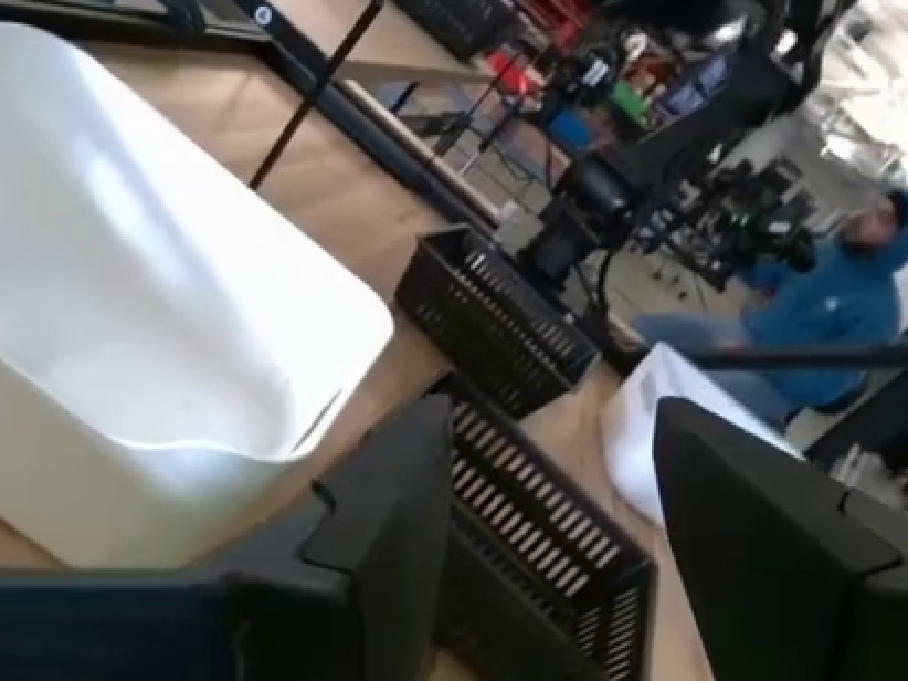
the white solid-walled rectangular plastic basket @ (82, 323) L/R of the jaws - left
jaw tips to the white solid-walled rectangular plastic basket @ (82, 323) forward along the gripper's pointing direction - 18.4 centimeters
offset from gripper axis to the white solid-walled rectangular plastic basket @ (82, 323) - left: 18.9 centimeters / down: 5.5 centimeters
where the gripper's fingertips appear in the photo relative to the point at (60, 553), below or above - above
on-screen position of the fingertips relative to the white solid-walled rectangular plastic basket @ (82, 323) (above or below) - below
